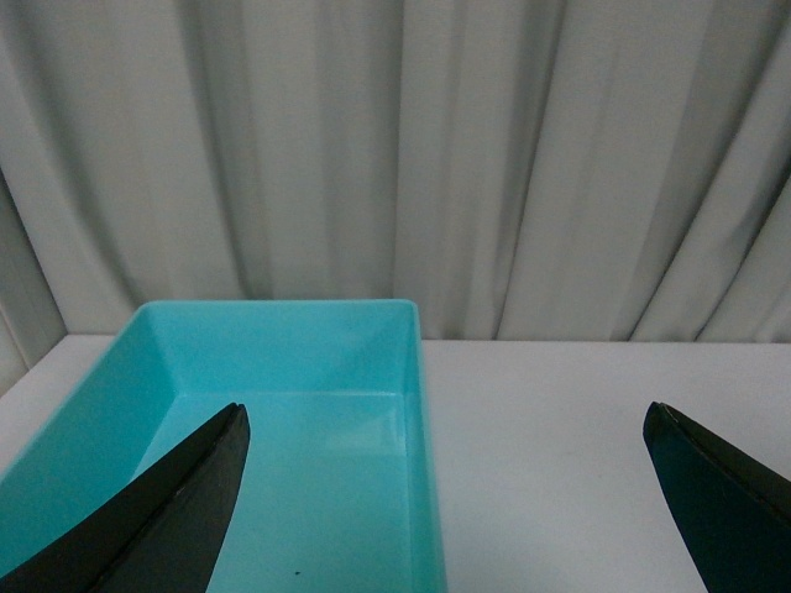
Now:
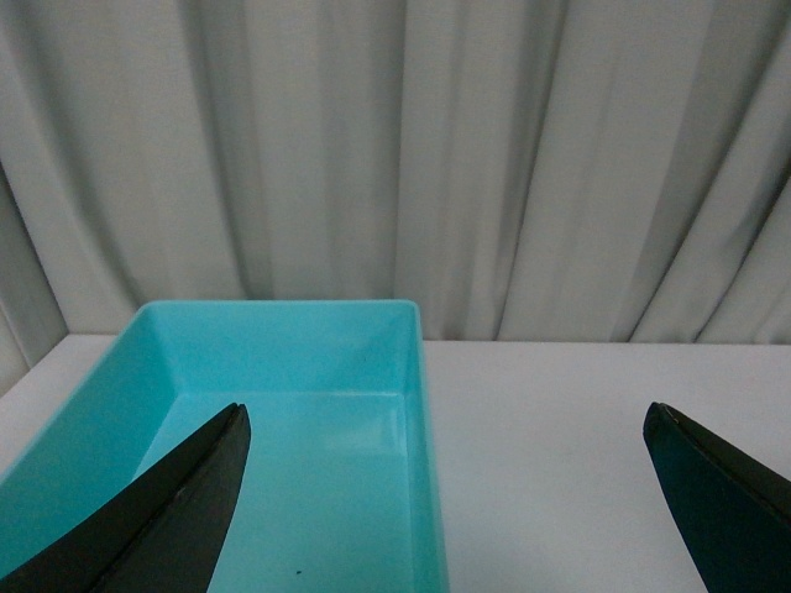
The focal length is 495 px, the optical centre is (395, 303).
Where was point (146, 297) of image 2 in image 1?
[145, 297]
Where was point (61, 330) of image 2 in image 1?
[60, 331]
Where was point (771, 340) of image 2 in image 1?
[772, 339]
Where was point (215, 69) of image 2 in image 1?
[213, 69]
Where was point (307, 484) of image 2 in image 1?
[306, 484]
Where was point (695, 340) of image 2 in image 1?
[695, 339]
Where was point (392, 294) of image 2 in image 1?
[391, 294]
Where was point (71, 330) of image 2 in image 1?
[70, 331]
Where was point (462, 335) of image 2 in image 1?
[462, 334]
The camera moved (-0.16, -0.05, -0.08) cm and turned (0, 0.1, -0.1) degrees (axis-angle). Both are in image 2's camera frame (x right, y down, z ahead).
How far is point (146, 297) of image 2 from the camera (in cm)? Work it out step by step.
Same point in image 1: (145, 297)
Lens distortion: small
With the camera's turn undone = (145, 297) rotated by (0, -0.1, 0.1) degrees = (144, 297)
Disparity in x = 144 − 146 = -2 px, too small to triangulate
Estimated depth ≈ 51.3 cm
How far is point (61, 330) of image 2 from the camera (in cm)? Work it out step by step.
Same point in image 1: (60, 331)
Lens distortion: small
With the camera's turn undone = (60, 331) rotated by (0, -0.1, 0.1) degrees = (59, 330)
Disparity in x = 59 − 61 = -2 px, too small to triangulate
Estimated depth ≈ 53.6 cm
